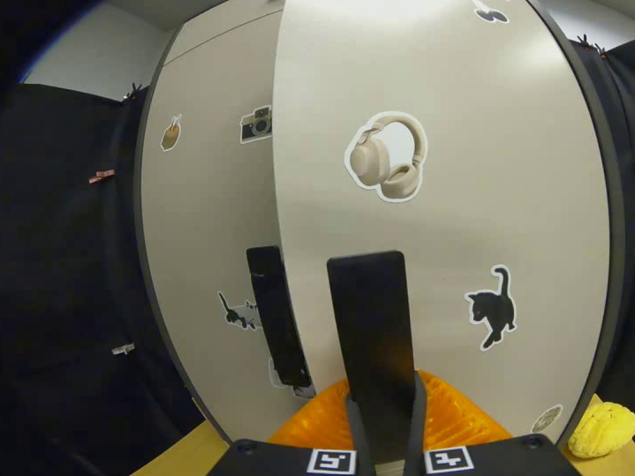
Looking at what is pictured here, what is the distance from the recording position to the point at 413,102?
0.426 ft

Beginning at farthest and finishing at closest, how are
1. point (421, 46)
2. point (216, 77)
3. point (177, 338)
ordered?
point (177, 338), point (216, 77), point (421, 46)

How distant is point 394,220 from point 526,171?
3.65 inches

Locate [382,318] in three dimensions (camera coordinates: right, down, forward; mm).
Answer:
(25, 36, 106)

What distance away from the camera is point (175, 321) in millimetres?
309

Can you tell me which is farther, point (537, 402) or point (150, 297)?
point (150, 297)

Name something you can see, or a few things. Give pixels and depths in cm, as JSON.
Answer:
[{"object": "cat sticker", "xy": [493, 306], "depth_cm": 13.7}]

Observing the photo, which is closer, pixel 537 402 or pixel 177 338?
pixel 537 402

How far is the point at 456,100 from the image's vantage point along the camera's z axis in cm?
12.9

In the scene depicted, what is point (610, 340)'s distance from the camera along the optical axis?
136 mm

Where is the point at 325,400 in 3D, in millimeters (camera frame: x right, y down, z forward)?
(-1, 80, 106)

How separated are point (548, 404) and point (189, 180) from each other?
0.433 metres

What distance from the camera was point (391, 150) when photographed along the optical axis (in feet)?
0.434

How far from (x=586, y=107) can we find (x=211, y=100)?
1.175 ft

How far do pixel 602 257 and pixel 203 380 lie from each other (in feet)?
1.511

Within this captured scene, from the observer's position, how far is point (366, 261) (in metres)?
0.105

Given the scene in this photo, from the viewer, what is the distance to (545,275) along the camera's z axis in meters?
0.136

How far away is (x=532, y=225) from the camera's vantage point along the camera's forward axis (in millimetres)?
133
